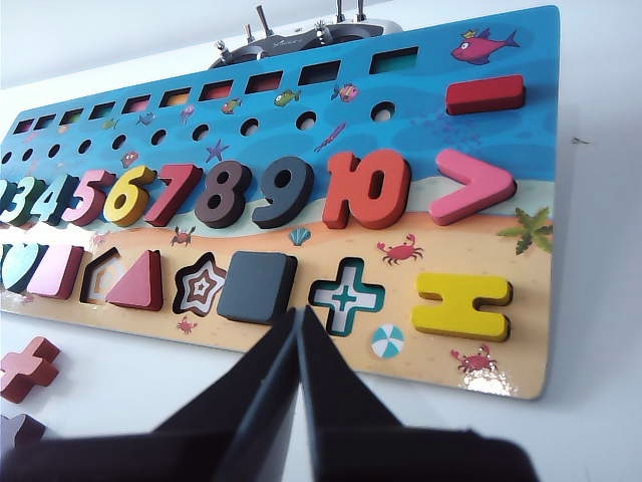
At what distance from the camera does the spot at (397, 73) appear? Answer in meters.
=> 0.24 m
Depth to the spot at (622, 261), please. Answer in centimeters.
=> 19 cm
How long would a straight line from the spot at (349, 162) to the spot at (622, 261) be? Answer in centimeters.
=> 12 cm
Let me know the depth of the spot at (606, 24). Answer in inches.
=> 13 in
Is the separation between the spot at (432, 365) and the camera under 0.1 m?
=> No
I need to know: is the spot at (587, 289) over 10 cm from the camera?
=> Yes
